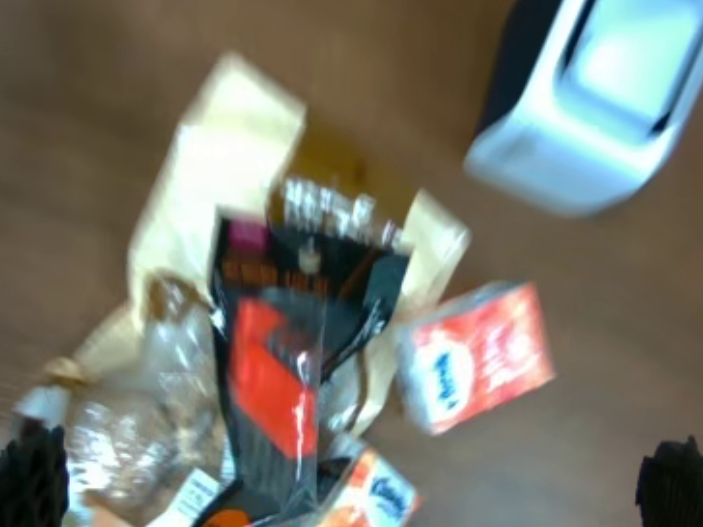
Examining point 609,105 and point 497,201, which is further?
point 497,201

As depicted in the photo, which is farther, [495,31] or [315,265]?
[495,31]

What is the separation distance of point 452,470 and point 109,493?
0.560 feet

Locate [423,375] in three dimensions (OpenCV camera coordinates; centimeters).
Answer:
(3.4, 5.2, 29.2)

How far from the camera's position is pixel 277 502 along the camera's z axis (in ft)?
0.76

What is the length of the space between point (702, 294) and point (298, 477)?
1.013ft

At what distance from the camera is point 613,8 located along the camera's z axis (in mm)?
290

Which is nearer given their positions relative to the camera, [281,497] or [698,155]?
[281,497]

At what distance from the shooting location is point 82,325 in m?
0.27

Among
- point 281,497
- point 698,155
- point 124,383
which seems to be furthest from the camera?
point 698,155

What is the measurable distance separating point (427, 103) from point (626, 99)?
10.0 centimetres

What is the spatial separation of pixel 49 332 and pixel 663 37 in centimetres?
31.2

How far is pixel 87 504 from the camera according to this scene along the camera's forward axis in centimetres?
23.6

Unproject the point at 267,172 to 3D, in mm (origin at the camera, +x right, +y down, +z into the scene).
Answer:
(-36, -39, 269)

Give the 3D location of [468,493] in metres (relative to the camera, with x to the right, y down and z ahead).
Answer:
(0.061, 0.120, 0.328)

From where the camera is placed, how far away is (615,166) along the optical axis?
0.31 metres

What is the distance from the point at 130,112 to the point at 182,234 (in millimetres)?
67

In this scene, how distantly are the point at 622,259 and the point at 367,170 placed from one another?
0.18 meters

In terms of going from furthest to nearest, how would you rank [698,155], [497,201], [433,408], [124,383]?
[698,155]
[497,201]
[433,408]
[124,383]

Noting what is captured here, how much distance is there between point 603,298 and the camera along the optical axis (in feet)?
1.23

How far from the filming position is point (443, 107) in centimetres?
34.4

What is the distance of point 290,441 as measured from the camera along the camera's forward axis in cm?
23.3

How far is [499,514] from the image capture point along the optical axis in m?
0.33
